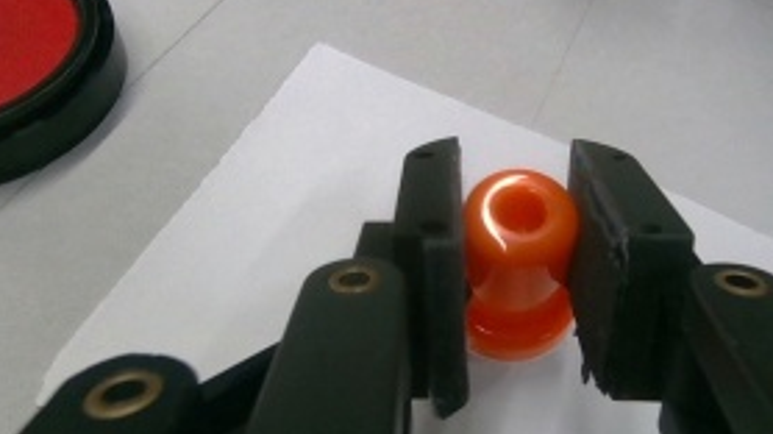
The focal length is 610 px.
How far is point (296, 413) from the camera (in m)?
0.05
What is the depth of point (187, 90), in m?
0.15
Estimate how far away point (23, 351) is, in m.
0.11
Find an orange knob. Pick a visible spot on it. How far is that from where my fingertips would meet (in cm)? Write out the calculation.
Where the fingertips would meet: pixel (499, 224), depth ≈ 10.8 cm
Orange knob: pixel (518, 207), depth ≈ 10.1 cm
Forward = object depth - fingertip depth = 10.1 - 10.8 = -0.7 cm
Right of the fingertips ≈ 0.3 cm
Down from the fingertips ≈ -0.3 cm
Straight-line distance = √(forward² + right² + down²) = √((-0.7)² + 0.3² + (-0.3)²) = 0.8 cm
